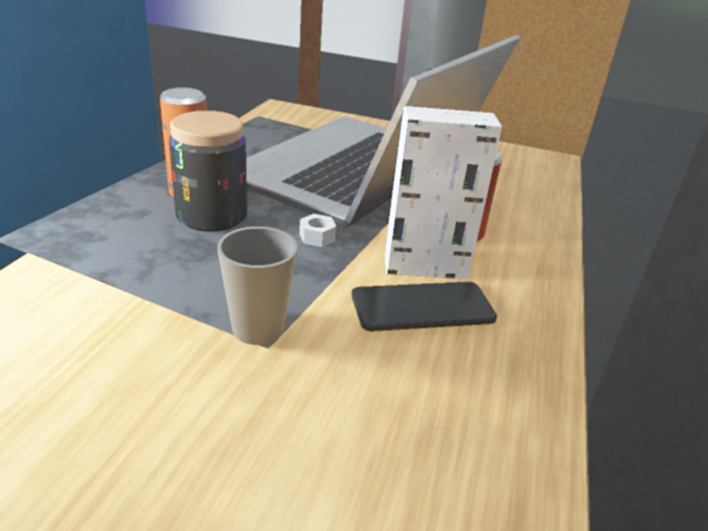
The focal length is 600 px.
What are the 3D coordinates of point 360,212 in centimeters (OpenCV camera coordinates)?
(0.8, -6.6, 74.8)

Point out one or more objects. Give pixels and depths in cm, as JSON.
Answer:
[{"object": "box", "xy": [439, 191], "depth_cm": 61.0}, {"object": "nut", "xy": [318, 230], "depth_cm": 69.4}, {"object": "laptop", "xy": [350, 144], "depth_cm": 95.3}, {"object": "cup", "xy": [257, 284], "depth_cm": 50.1}]

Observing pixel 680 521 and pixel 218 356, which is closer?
pixel 218 356

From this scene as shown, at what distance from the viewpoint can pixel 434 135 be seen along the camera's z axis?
57.7 centimetres

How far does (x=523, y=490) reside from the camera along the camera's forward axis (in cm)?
43.7

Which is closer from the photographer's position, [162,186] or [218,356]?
[218,356]

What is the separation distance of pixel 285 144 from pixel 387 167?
0.873 ft

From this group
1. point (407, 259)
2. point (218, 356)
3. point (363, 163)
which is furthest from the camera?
point (363, 163)

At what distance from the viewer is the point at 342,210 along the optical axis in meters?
0.76

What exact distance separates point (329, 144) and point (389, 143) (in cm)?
29.4

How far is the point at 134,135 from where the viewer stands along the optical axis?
1206mm

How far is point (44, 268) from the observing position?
622 millimetres

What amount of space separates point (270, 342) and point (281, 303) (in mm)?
45

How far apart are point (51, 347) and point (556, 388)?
448 millimetres

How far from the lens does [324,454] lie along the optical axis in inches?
17.72

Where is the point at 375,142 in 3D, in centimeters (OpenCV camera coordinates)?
(3.5, -20.0, 96.8)

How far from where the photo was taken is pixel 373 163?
2.241 feet

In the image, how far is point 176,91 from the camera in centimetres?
72.3
